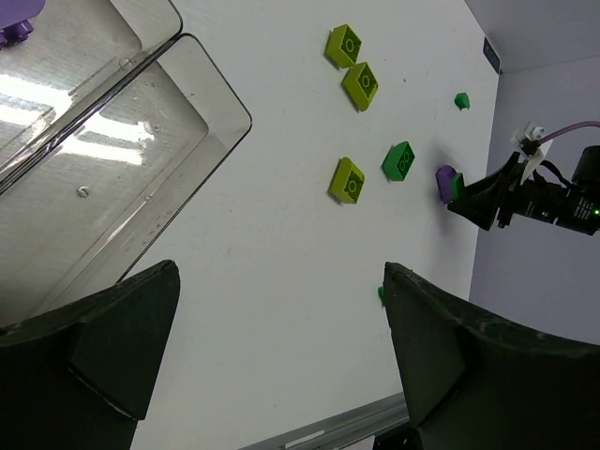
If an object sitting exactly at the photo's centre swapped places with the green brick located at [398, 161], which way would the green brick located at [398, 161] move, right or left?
left

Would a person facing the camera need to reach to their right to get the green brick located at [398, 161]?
no

